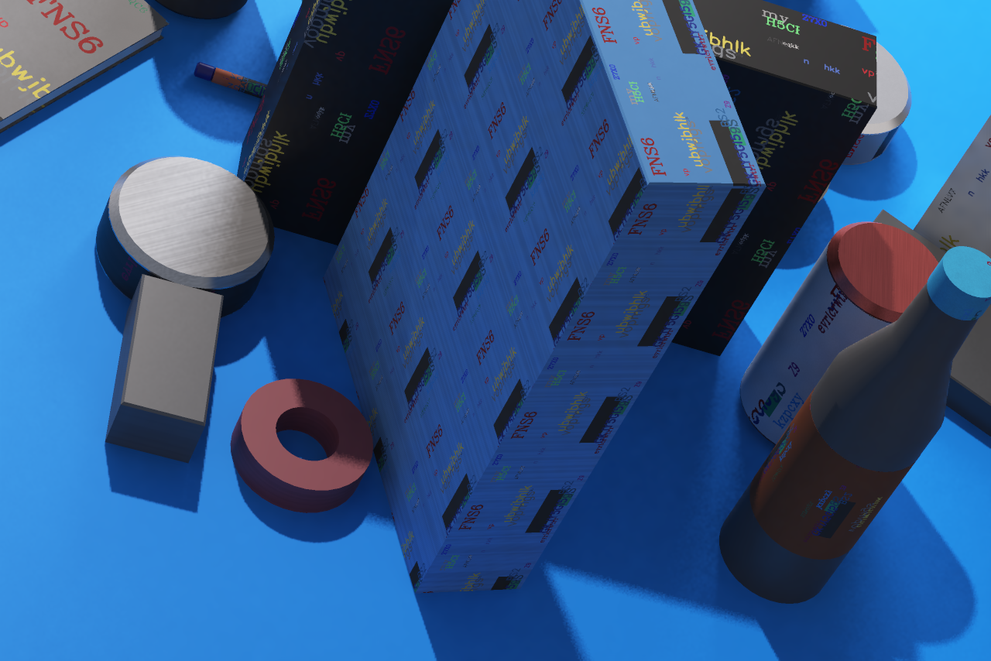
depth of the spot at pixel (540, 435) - 1.46 m
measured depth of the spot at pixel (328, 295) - 1.64 m
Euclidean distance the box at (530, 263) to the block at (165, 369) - 0.21 m
